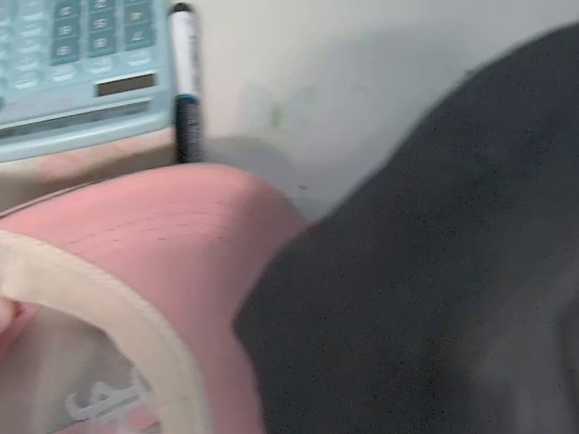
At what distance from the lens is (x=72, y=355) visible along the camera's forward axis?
0.207 meters

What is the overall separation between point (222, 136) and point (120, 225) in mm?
87

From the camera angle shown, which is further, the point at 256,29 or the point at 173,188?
the point at 256,29

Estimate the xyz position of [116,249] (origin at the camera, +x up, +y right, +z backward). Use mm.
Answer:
(-15, -81, -209)

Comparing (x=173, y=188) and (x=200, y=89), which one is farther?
(x=200, y=89)

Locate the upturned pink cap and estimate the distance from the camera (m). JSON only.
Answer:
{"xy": [118, 248], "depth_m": 0.210}

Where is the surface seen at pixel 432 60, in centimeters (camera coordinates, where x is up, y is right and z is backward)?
(8.0, 7.8, -30.2)

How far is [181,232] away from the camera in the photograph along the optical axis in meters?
0.216

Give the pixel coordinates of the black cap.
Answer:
(551,277)

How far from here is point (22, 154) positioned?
0.231m

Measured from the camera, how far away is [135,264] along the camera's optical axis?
212 millimetres

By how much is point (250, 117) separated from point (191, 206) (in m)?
0.082

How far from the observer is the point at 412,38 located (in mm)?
309

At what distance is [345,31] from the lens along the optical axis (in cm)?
31.0

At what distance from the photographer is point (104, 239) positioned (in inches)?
8.21

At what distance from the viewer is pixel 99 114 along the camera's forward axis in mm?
247

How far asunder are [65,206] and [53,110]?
7.0 cm

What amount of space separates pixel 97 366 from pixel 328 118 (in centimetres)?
17.6
